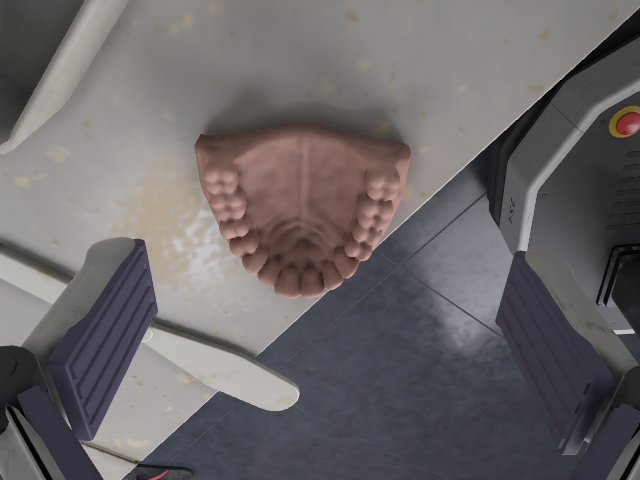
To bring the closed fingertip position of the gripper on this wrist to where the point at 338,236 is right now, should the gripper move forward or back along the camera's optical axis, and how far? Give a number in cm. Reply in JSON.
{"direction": "forward", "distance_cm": 4.9}

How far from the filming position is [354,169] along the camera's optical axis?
170mm

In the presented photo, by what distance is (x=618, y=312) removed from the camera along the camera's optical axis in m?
0.915

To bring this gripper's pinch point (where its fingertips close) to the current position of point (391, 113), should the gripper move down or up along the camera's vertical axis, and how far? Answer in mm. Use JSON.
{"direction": "up", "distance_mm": 56}

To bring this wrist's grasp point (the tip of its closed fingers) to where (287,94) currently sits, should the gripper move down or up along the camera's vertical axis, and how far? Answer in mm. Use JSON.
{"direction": "up", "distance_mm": 61}

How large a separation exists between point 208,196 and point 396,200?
0.226 feet

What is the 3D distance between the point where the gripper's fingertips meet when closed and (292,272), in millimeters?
55

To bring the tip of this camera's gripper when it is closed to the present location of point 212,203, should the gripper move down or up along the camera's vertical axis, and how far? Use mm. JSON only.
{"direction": "up", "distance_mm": 23}

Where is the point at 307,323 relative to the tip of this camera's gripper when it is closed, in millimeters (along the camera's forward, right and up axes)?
(1162, -35, -209)

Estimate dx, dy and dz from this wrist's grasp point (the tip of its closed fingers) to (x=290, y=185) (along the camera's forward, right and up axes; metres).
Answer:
(0.044, -0.013, 0.031)

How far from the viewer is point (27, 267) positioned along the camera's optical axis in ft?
0.691

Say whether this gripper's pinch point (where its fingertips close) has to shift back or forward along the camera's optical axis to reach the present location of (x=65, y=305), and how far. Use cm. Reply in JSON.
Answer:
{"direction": "back", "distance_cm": 3.1}

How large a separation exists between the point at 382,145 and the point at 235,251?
2.55 inches

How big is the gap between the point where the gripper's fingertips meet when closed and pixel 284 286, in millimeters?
53

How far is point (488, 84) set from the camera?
6.64 inches

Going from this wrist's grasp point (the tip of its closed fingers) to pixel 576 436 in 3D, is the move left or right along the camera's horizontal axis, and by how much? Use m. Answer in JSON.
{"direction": "right", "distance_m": 0.050}

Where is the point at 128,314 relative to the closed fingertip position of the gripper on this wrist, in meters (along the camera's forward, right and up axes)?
(-0.017, -0.048, -0.007)

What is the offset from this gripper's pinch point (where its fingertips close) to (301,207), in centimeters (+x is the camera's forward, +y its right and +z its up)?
(4.8, -0.9, 2.3)

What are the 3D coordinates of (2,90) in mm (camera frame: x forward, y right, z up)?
(161, -104, 49)

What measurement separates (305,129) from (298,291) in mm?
60
